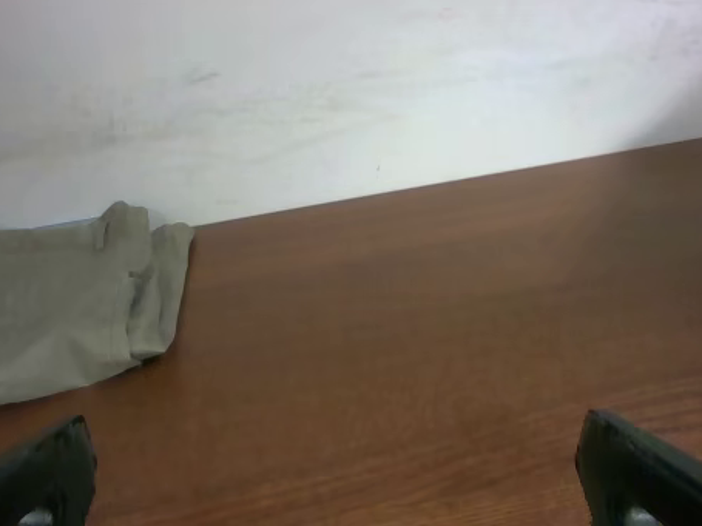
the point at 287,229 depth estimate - 58 centimeters.
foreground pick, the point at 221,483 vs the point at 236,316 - The point at 221,483.
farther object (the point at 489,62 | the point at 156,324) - The point at 489,62.
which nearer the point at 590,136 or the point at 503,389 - The point at 503,389.
